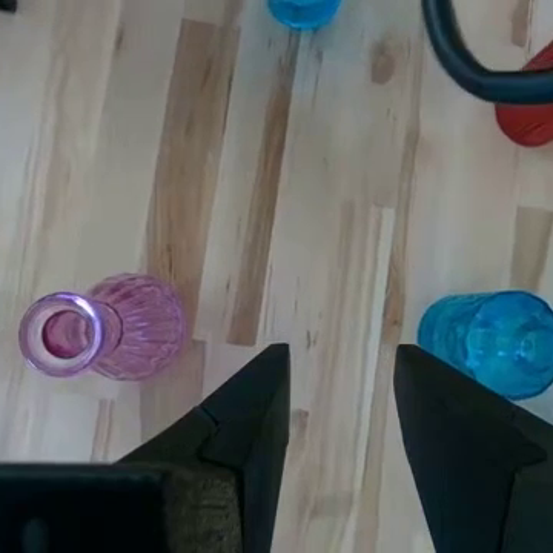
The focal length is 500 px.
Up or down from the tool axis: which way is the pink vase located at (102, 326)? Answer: down
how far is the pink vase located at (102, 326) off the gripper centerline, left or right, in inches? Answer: left: 3.7 inches
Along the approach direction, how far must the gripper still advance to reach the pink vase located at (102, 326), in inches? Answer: roughly 3.4 inches
